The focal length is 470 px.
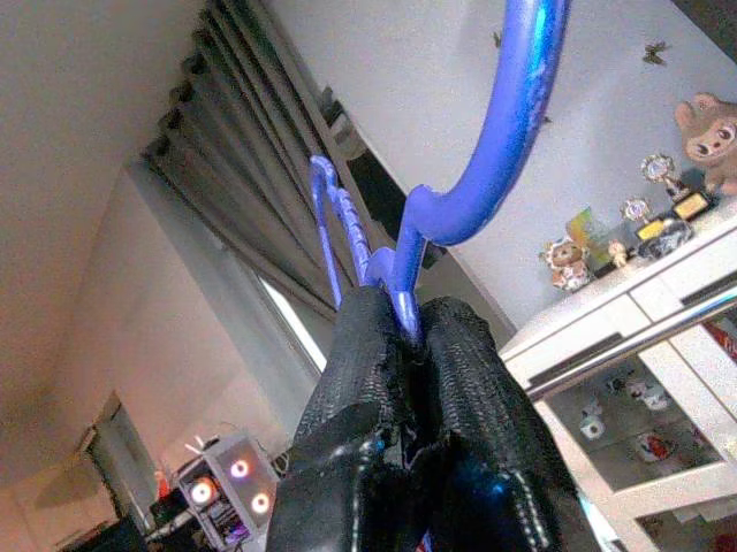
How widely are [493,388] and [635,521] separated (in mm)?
1228

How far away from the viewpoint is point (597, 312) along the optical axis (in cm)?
94.1

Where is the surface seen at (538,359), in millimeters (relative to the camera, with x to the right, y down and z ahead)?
(376, 199, 1031)

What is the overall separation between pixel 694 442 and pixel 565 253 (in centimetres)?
50.0

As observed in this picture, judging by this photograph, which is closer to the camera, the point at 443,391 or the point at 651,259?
the point at 443,391

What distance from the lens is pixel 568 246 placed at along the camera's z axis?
1.185 meters

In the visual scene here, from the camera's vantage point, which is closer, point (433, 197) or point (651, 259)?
point (433, 197)

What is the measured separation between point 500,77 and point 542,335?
1.035 metres

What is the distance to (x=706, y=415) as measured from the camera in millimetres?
877

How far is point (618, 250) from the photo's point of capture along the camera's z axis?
1061 millimetres

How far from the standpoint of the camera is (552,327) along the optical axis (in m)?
1.003

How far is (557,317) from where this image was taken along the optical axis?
3.419ft

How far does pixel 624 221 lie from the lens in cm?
108.1

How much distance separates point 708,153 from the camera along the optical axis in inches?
36.97

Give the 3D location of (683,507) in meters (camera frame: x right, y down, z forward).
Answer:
(0.669, 0.508, 0.987)

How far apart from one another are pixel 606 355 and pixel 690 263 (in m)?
0.437

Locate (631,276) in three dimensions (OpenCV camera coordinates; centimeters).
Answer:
(51.9, 1.3, 91.5)

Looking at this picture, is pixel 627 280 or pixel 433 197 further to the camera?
pixel 627 280

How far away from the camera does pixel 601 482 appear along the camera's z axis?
3.354 ft

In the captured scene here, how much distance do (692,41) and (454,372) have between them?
1203 mm

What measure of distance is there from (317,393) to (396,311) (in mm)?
22
